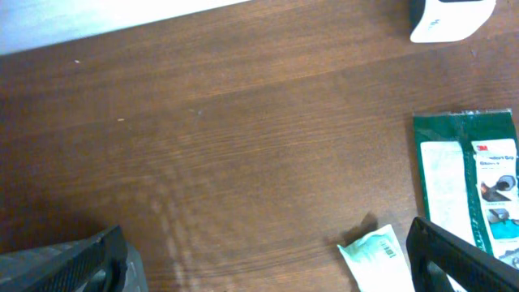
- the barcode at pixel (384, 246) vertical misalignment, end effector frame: down 19.8 centimeters
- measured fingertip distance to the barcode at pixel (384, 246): 31.6 centimeters
